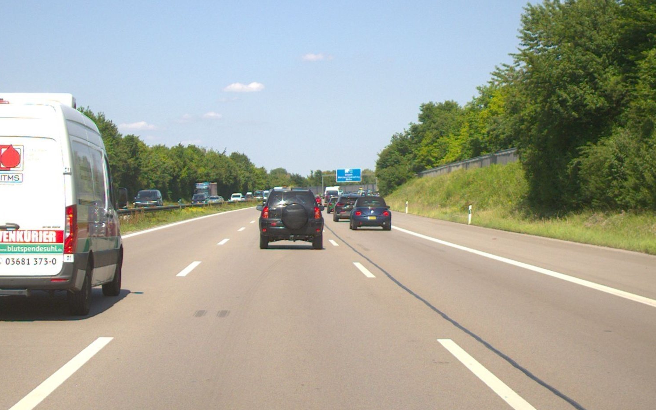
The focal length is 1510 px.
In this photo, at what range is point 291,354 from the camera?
1434 centimetres

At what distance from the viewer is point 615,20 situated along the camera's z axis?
6493 cm

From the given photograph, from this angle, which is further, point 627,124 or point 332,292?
point 627,124

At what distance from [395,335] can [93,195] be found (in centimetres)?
418

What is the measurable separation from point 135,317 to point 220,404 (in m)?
7.56

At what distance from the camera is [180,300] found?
21189 millimetres

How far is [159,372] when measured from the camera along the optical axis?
12.8 m

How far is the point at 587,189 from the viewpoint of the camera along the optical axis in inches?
2740

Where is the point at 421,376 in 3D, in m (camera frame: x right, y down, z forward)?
(0.78, 1.42, 12.66)

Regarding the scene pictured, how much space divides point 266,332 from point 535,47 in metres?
52.1

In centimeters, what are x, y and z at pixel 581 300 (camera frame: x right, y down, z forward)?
(364, 137, 2181)

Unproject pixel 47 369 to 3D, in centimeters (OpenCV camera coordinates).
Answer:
(-238, 139, 1282)

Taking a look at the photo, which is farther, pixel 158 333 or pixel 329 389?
pixel 158 333

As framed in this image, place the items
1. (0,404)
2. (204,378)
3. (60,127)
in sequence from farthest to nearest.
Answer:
1. (60,127)
2. (204,378)
3. (0,404)

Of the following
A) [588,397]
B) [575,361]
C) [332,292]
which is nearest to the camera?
[588,397]

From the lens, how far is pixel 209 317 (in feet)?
60.8

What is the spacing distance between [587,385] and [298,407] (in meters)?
2.69

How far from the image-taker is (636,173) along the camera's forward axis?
60401mm

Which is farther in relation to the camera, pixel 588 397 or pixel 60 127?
pixel 60 127

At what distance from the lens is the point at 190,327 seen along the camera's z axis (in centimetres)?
1711

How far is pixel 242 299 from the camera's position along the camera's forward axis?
21.4m

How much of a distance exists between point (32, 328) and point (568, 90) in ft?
178

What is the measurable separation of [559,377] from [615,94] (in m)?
53.1
